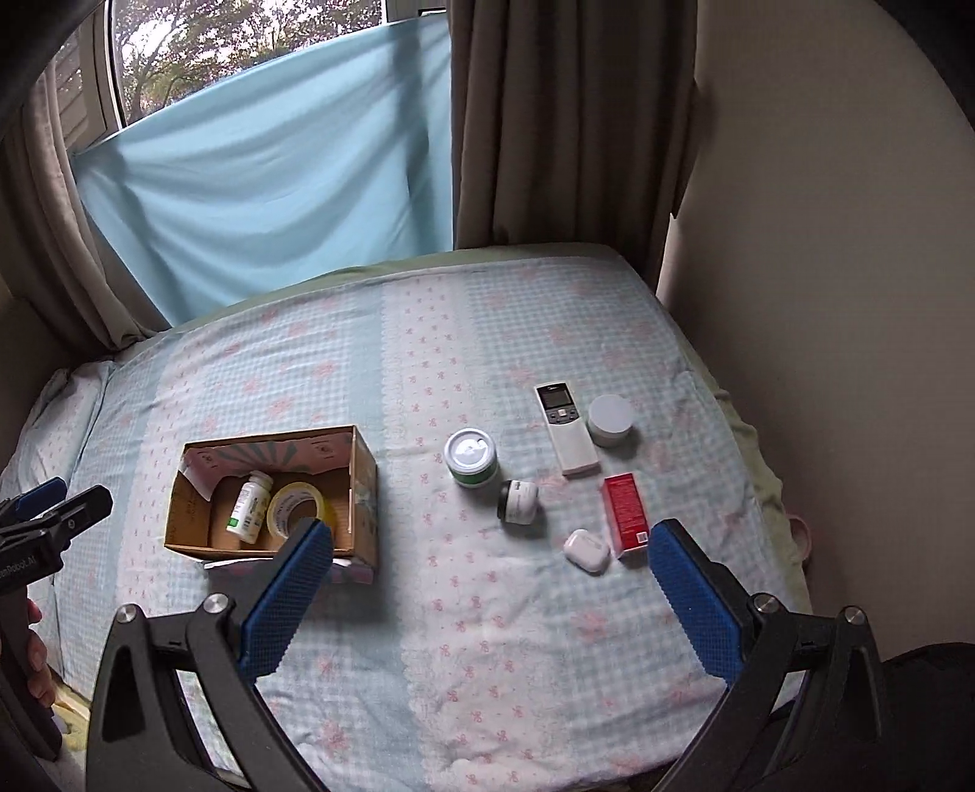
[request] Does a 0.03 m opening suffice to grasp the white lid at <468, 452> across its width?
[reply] No.
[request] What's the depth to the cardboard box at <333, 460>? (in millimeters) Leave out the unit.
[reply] 505
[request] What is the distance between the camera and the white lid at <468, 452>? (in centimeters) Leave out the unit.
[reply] 48.9
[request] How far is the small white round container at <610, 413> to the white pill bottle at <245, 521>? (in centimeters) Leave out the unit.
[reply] 55.3
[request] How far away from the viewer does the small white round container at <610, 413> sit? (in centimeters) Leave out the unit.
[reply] 52.2
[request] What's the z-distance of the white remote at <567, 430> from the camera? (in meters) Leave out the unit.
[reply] 0.537
